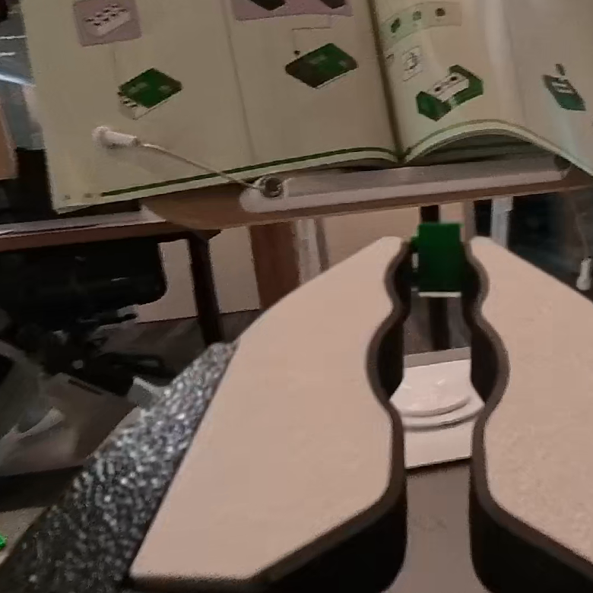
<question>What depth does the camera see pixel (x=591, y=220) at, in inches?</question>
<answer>109.3</answer>
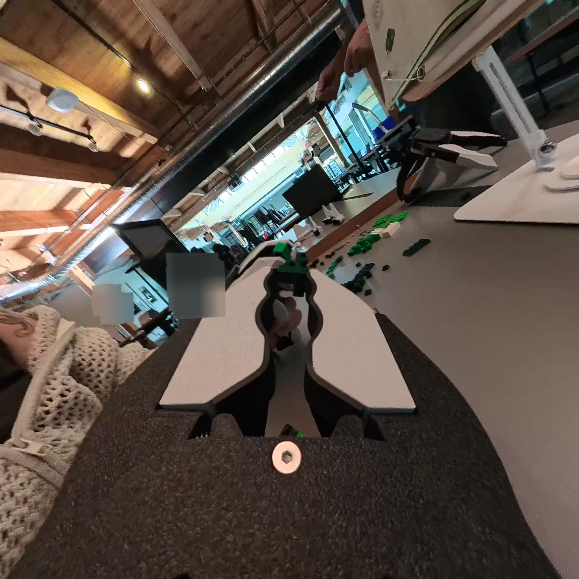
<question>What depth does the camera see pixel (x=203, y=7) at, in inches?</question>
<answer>121.4</answer>
